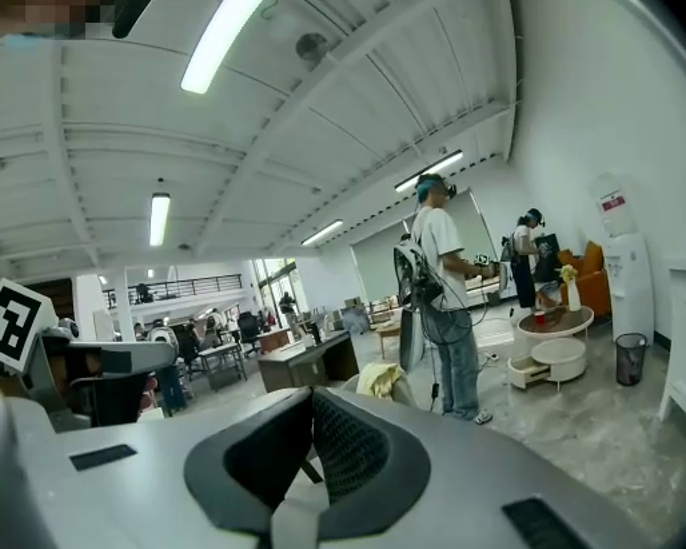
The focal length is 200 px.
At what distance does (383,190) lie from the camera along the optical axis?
12.606ft

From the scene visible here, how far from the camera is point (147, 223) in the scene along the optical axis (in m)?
2.126

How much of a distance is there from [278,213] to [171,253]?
7.172 feet

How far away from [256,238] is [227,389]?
3.089 m

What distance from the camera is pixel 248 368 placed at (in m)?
3.686

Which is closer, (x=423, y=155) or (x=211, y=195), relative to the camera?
(x=211, y=195)

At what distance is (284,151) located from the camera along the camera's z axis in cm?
213.6

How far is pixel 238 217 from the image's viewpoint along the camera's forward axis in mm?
3082

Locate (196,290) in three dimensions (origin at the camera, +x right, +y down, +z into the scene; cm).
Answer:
(-343.8, 33.0, 404.3)

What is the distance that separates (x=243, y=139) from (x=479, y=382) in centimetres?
318.1

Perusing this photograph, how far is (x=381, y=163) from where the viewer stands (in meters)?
2.990

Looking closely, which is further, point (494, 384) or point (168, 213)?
point (168, 213)

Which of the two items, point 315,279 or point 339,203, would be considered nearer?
point 339,203

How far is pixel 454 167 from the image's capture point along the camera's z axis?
11.830 ft

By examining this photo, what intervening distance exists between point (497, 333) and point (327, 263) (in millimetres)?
3976

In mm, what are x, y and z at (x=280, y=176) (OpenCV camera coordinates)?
(-813, -1343, 2555)

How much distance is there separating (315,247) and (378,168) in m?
2.791

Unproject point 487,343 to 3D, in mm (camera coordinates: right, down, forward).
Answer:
(1768, 793, 2131)

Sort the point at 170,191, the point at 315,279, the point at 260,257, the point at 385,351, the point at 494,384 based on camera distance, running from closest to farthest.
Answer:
the point at 494,384 < the point at 170,191 < the point at 385,351 < the point at 260,257 < the point at 315,279

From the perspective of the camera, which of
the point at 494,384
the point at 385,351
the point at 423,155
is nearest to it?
the point at 494,384

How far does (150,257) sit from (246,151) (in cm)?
271.4

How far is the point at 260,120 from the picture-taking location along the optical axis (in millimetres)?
1607

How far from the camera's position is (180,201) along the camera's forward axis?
211.7cm
